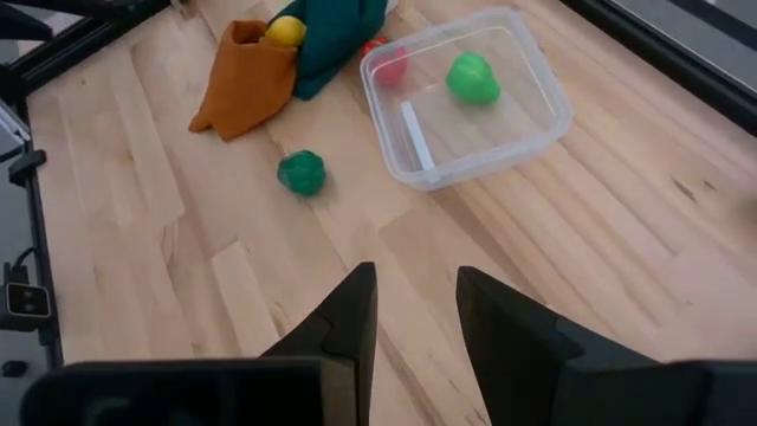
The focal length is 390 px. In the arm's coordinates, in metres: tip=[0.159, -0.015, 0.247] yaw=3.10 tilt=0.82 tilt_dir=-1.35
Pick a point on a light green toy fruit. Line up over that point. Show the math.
Light green toy fruit: at (471, 82)
Going straight down, the gripper lands at: (468, 358)
Offset right in the picture ≈ 0.030 m
Offset up in the picture ≈ 0.269 m
Picture right, in the arm's axes = (cos(yaw), sin(yaw)) = (cos(3.10), sin(3.10)) = (-0.999, 0.042)
Picture up, in the arm's axes = (-sin(yaw), cos(yaw)) = (-0.042, -0.999)
Move = offset right * picture right + offset up * picture up = 0.030 * (-0.999, 0.042) + 0.269 * (-0.042, -0.999) = (-0.041, -0.267) m
New position = tip + move = (0.159, -0.015) + (-0.041, -0.267) = (0.118, -0.282) m
Distance to move = sqrt((-0.041)^2 + (-0.267)^2) = 0.270 m
Lined up before the move (within 0.02 m)? 0.270 >= 0.02, so no
